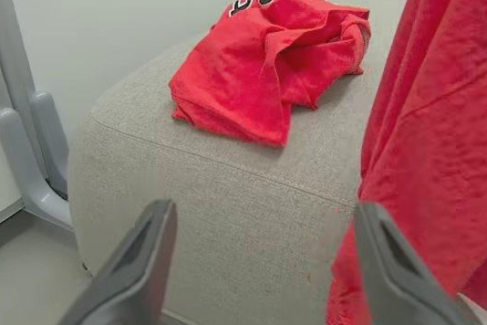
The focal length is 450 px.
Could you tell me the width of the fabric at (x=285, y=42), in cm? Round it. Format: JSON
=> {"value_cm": 18}
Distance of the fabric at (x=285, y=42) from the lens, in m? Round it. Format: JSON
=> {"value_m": 0.40}
